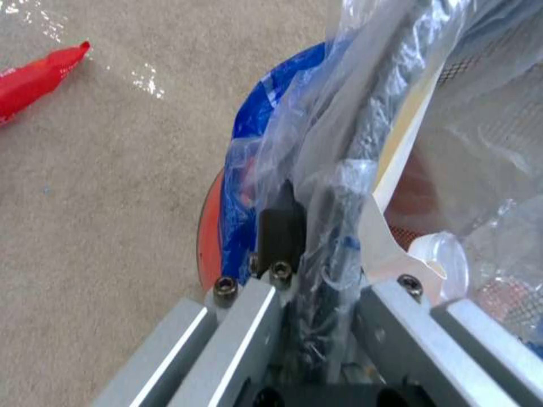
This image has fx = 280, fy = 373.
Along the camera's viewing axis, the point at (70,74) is 0.408 meters out.
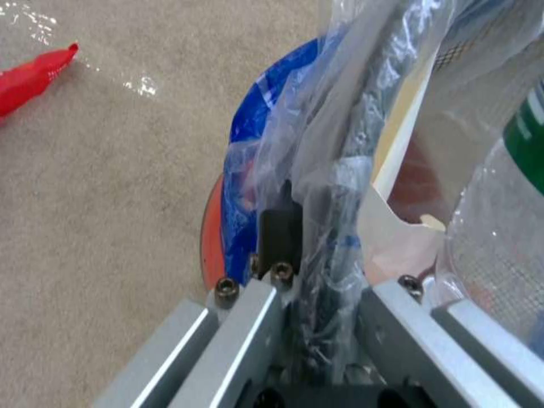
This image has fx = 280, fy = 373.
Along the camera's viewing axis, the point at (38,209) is 0.358 meters out.
